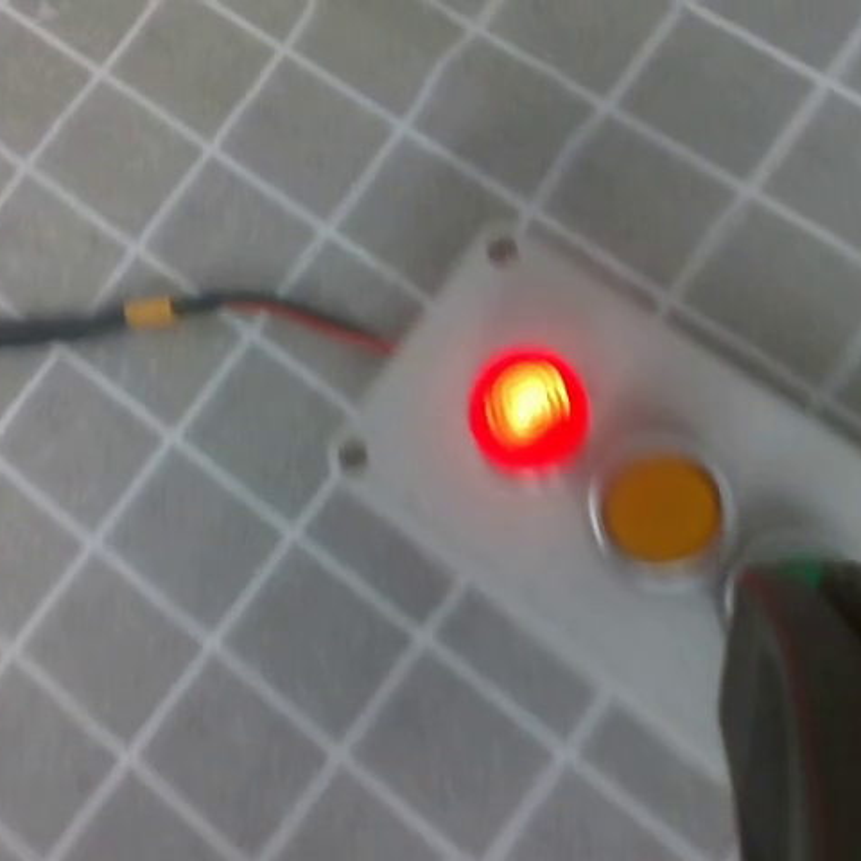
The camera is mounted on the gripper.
Input: Distance, the yellow button @ column 660, row 506 to the lit lamp @ column 528, row 408?
Options: 0.06 meters | 0.02 meters | 0.03 meters | 0.09 meters
Output: 0.03 meters
